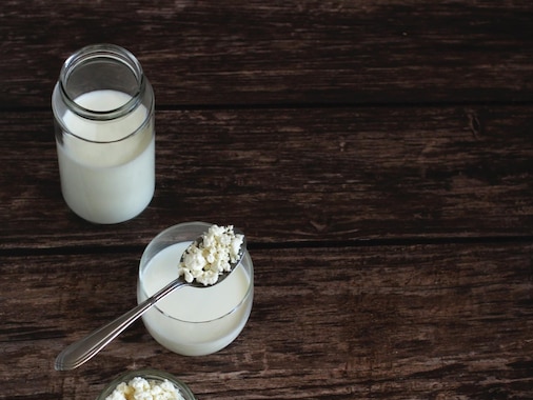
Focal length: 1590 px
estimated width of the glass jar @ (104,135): 7.0 centimetres
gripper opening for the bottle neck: 6.5 centimetres
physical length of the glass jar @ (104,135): 12.9 centimetres
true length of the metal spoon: 15.7 centimetres
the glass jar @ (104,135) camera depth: 112.8 centimetres
